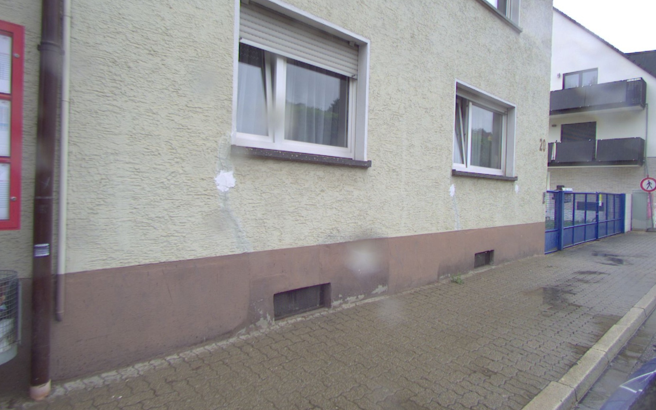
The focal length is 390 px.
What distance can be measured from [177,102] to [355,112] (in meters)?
2.36

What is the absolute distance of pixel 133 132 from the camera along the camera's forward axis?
2.87 meters

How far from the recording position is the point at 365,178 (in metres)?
4.73

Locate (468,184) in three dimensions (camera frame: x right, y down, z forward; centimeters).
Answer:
(230, -33, 653)

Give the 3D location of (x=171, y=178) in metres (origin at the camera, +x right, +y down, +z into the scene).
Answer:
(-1.24, -0.20, 3.07)

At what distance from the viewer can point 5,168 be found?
7.71ft

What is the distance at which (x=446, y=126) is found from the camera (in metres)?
5.96

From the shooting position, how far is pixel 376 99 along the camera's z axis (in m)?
4.80

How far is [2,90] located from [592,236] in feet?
47.7

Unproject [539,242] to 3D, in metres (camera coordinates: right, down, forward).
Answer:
(4.65, 0.78, 8.85)

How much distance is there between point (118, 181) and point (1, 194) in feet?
2.61

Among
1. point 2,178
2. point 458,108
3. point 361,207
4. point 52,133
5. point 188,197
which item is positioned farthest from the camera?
point 458,108

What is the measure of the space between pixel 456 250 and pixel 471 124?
2192 mm

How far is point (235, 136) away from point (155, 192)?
0.88 metres

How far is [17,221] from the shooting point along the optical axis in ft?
7.88

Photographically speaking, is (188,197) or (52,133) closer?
(52,133)

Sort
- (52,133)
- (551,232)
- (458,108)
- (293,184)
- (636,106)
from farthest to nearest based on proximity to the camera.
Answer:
(636,106)
(551,232)
(458,108)
(293,184)
(52,133)

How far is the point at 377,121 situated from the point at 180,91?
2.51 m

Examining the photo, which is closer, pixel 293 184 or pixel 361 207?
pixel 293 184

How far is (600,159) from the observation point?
21.3 meters

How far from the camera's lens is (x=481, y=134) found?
26.0 feet

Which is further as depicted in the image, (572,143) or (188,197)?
(572,143)

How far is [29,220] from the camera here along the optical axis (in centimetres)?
244
